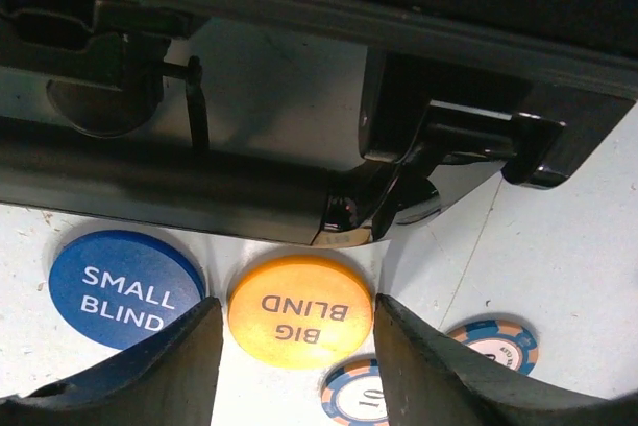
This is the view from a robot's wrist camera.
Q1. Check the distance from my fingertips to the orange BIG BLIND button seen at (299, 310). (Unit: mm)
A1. Roughly 4mm

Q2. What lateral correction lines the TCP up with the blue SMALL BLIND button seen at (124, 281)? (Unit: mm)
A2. Left 54mm

